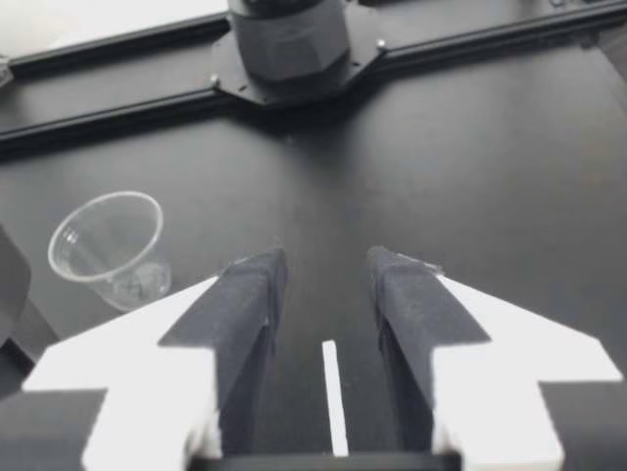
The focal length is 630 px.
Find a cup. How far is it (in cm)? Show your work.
Pixel: (101, 249)
Edge pixels: (100, 196), (115, 307)
Size in pixels = √((115 - 100)² + (307 - 196)²) = 112 px
Physical size ≈ 9.3 cm
Distance = focal length × physical size / size in pixels = 630 × 9.3 / 112 = 52.3 cm
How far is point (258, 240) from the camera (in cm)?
54.5
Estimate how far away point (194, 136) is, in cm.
65.2
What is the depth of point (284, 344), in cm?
47.5
